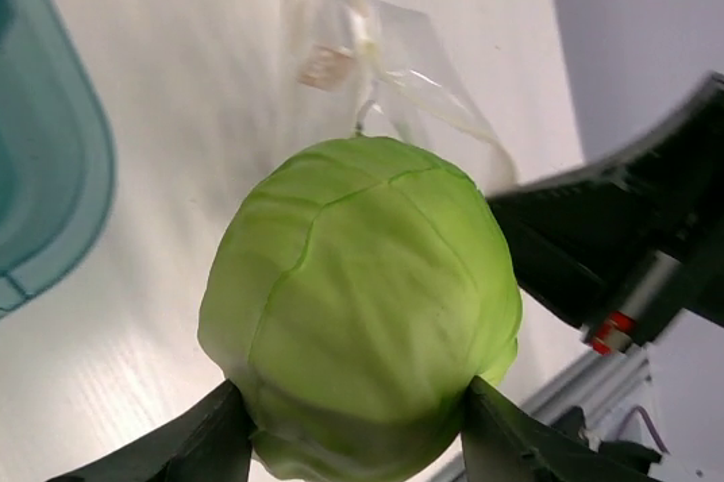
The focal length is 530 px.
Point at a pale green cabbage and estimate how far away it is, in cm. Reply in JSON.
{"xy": [359, 311], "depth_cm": 11.7}
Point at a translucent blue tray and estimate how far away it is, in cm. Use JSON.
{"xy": [62, 230], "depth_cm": 25.6}
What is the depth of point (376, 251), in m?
0.122
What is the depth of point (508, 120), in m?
0.597
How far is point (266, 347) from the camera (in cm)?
11.8
